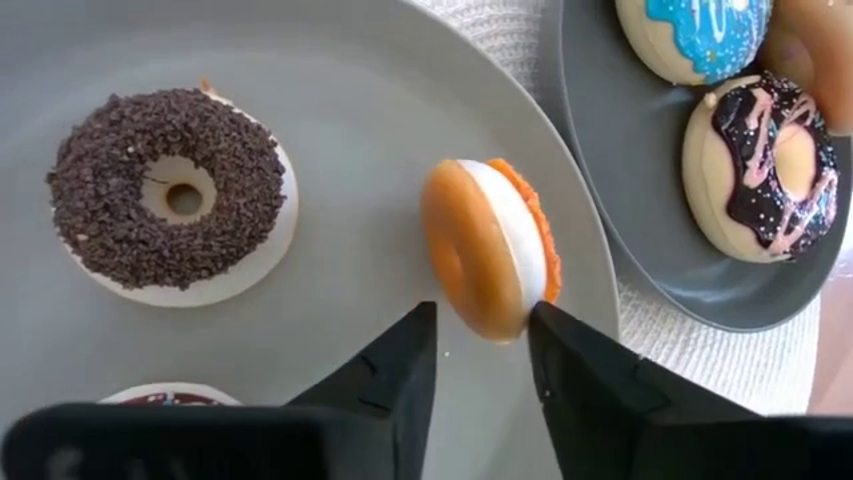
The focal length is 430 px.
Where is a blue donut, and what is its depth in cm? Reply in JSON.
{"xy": [700, 32], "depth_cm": 16.3}
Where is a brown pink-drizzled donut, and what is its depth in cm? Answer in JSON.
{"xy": [760, 168], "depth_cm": 17.2}
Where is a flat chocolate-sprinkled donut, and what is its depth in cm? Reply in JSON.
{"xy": [169, 198], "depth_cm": 9.4}
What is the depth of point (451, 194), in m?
0.107
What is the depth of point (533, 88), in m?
0.161
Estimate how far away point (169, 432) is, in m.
0.034
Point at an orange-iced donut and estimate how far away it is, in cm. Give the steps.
Pixel: (487, 247)
Edge pixels: (467, 161), (516, 338)
Apparent size = √((516 − 467)² + (338 − 161)²) = 184 px
Real size ≈ 4.6 cm
Depth = focal length × real size ÷ apparent size = 430 × 4.6 ÷ 184 = 10.7 cm
